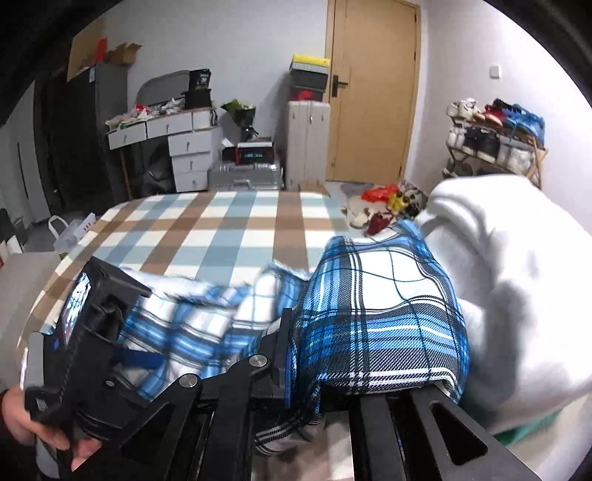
[request] is the spot at pixel column 360, row 148 more distant from the lens than the spot at pixel column 306, row 68
(Y/N)
[reply] Y
[request] Estimate how far from the lens the spot at pixel column 189, row 98 is. (in feet) Digits only.
[reply] 3.6
[request] Could you estimate how far the spot at pixel column 405, row 196 is from the camera in feet? Digits only.
[reply] 4.8
[request] Guess how far the spot at pixel column 213, row 153 is from the lens. (in feet) Digits only.
[reply] 4.4
